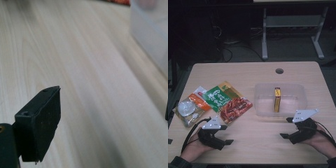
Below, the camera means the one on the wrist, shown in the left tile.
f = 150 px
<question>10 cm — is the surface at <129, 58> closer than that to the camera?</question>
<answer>no</answer>
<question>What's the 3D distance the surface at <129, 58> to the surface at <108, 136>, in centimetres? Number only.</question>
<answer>10.1</answer>
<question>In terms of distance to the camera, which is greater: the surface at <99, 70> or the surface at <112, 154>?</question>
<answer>surface at <99, 70></answer>
